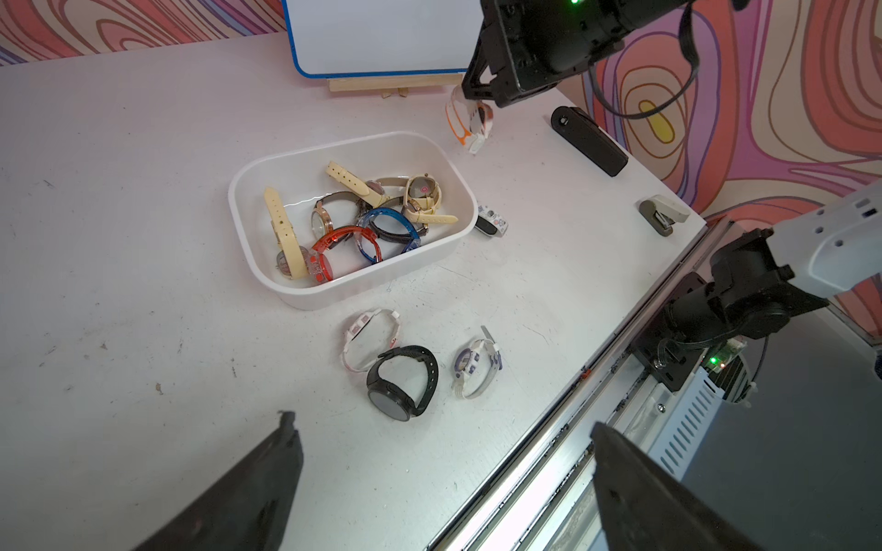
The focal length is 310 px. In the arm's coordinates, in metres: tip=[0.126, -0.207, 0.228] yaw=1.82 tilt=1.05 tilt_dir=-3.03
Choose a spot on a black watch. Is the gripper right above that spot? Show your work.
Black watch: at (390, 398)
Where the gripper would land: (385, 466)
Gap right in the picture ≈ -0.004 m
Gap up in the picture ≈ 0.045 m
Picture right, in the arm's axes = (cos(yaw), sin(yaw)) = (cos(1.82), sin(1.82)) = (-0.247, 0.969)
Picture up, in the arm's axes = (-sin(yaw), cos(yaw)) = (-0.969, -0.247)
Move = gap right · picture right + gap up · picture up = -0.004 · (-0.247, 0.969) + 0.045 · (-0.969, -0.247) = (-0.043, -0.015) m
Target = tip + move = (0.126, -0.207) + (-0.043, -0.015) = (0.083, -0.222) m
Distance to move = √((-0.043)² + (-0.015)²) = 0.046 m
Lined up (within 0.02 m)? 0.046 ≥ 0.02, so no
